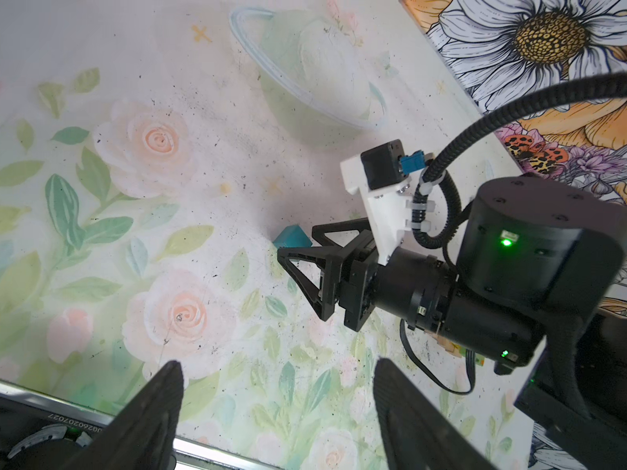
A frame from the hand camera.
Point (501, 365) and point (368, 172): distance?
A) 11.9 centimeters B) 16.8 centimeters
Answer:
B
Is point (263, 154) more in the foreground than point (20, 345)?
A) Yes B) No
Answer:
B
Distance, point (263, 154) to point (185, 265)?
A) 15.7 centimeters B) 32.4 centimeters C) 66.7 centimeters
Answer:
A
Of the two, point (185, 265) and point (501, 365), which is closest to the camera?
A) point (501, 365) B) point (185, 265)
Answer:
A
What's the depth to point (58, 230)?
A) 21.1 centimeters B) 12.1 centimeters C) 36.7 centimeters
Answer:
A
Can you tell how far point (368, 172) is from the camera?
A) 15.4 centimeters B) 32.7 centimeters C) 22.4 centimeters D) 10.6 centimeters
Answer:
C
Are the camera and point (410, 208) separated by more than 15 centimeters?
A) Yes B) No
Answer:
A
